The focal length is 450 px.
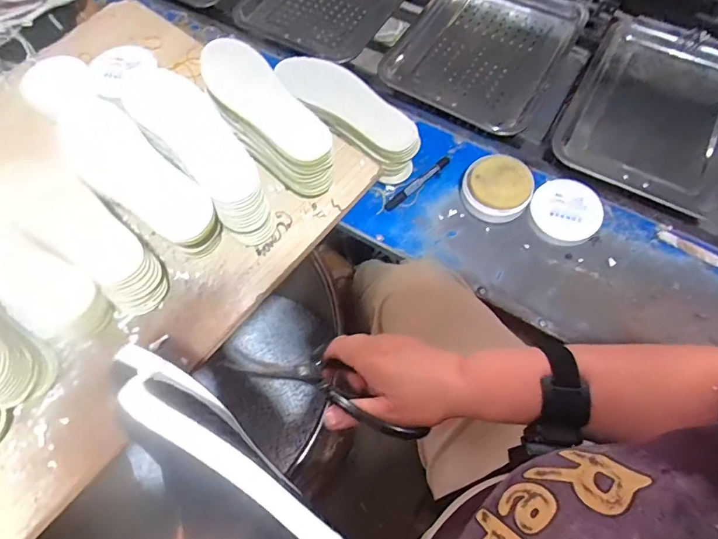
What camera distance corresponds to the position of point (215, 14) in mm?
916

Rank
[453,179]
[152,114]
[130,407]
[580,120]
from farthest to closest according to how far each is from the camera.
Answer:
1. [580,120]
2. [453,179]
3. [152,114]
4. [130,407]

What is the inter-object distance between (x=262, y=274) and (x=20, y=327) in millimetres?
295

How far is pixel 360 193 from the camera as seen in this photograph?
0.673 metres

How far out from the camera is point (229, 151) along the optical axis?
54.2cm

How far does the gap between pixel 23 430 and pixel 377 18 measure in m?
0.874

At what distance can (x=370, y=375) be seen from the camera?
37.8cm

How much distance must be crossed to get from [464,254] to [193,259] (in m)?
0.389

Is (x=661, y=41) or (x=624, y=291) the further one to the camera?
(x=661, y=41)

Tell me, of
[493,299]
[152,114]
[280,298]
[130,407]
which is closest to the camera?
[130,407]

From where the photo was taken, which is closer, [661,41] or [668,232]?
[668,232]

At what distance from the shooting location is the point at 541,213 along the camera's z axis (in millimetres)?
688

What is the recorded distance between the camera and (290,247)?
2.061ft

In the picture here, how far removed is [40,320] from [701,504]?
649 millimetres

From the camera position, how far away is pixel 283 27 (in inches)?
33.07

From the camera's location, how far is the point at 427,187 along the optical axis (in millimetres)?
716

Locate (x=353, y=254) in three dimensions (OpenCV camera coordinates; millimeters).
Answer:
(-14, -39, 1169)

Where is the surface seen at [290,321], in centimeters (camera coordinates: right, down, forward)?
(-16.0, 12.2, 104.0)

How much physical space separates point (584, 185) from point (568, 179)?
2.5 cm

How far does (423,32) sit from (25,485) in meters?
0.905

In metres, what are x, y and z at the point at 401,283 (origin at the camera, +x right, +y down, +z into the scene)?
(0.057, 0.019, 0.597)

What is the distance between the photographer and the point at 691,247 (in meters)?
0.670

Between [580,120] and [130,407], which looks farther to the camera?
[580,120]
